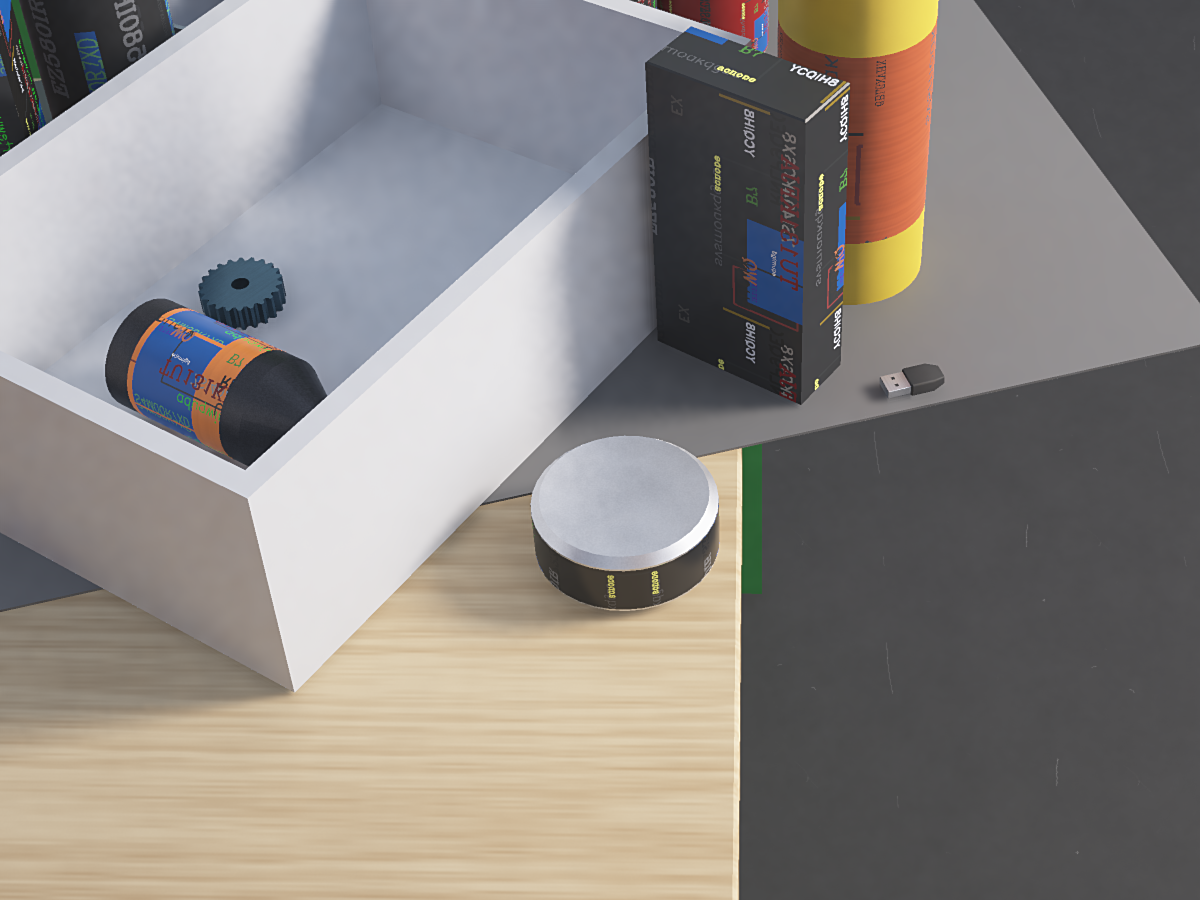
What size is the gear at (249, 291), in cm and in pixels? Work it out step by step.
Actual size ≈ 4.3 cm
Edges: (201, 303), (283, 284)
Size in pixels = √((283 - 201)² + (303 - 284)²) = 84 px
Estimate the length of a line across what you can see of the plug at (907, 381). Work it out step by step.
Actual size ≈ 3.0 cm
Edges: (882, 387), (942, 374)
Size in pixels = √((942 - 882)² + (387 - 374)²) = 61 px
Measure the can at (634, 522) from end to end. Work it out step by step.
Actual size ≈ 8.3 cm
Edges: (532, 526), (718, 520)
Size in pixels = √((718 - 532)² + (526 - 520)²) = 186 px
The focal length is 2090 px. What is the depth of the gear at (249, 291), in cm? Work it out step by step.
Distance = focal length · actual size / size in pixels = 2090 · 4.3 / 84 = 107.0 cm
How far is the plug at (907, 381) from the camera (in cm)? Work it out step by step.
Distance = focal length · actual size / size in pixels = 2090 · 3.0 / 61 = 102.8 cm
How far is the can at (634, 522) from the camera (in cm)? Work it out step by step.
Distance = focal length · actual size / size in pixels = 2090 · 8.3 / 186 = 93.3 cm
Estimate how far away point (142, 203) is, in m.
1.086
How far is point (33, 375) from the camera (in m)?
0.888
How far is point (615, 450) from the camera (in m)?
0.960
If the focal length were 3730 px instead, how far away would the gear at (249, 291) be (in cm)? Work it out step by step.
Distance = focal length · actual size / size in pixels = 3730 · 4.3 / 84 = 190.9 cm
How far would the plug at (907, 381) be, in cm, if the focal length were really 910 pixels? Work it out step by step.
Distance = focal length · actual size / size in pixels = 910 · 3.0 / 61 = 44.8 cm
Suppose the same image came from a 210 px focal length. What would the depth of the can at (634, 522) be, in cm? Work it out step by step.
Distance = focal length · actual size / size in pixels = 210 · 8.3 / 186 = 9.4 cm
